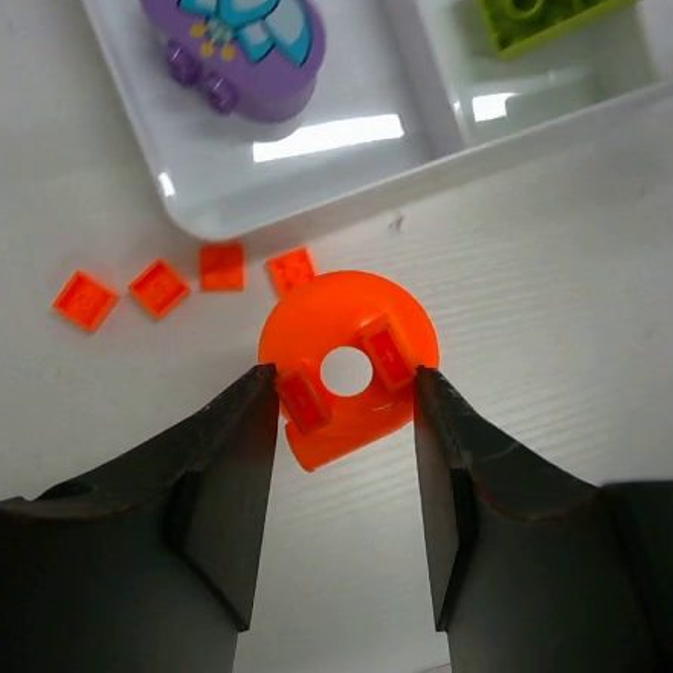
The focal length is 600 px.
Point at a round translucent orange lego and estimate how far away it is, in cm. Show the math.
Pixel: (356, 310)
Edges: (311, 280), (385, 435)
Size in the image = √((385 - 311)² + (435 - 280)²) = 172 px
Actual size ≈ 4.5 cm
Depth = focal length × actual size / size in the image = 600 × 4.5 / 172 = 15.7 cm
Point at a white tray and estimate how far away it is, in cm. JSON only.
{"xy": [391, 112], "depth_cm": 23.2}
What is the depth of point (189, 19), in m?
0.19
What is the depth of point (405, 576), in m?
0.24
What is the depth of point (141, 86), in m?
0.21
